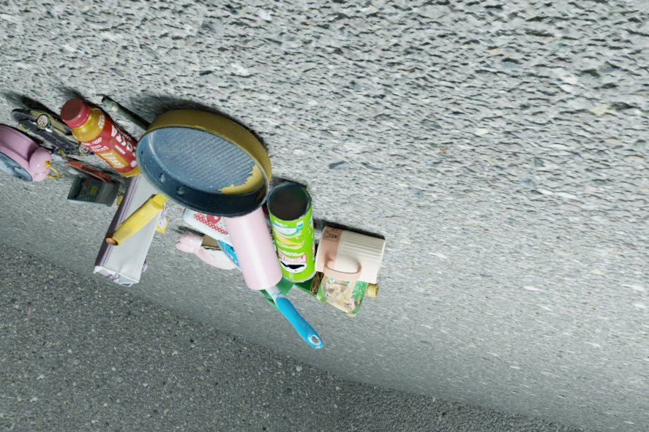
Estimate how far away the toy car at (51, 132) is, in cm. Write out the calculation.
Endpoints: (14, 108), (89, 155)
Actual span ≈ 14.7 cm
Apparent span = √((89 − 14)² + (155 − 108)²) = 89 px
Focal length ≈ 670 px
Distance = focal length × actual span ÷ apparent span = 670 × 14.7 ÷ 89 = 110.7 cm
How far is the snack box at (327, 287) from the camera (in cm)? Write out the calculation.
Endpoints: (296, 283), (357, 312)
Actual span ≈ 13.4 cm
Apparent span = √((357 − 296)² + (312 − 283)²) = 68 px
Distance = focal length × actual span ÷ apparent span = 670 × 13.4 ÷ 68 = 132.0 cm
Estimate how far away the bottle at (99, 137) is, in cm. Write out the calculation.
Endpoints: (61, 107), (139, 172)
Actual span ≈ 15.7 cm
Apparent span = √((139 − 61)² + (172 − 107)²) = 102 px
Distance = focal length × actual span ÷ apparent span = 670 × 15.7 ÷ 102 = 103.1 cm
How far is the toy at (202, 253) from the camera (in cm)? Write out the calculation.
Endpoints: (178, 238), (236, 267)
Actual span ≈ 15.1 cm
Apparent span = √((236 − 178)² + (267 − 238)²) = 65 px
Distance = focal length × actual span ÷ apparent span = 670 × 15.1 ÷ 65 = 155.6 cm
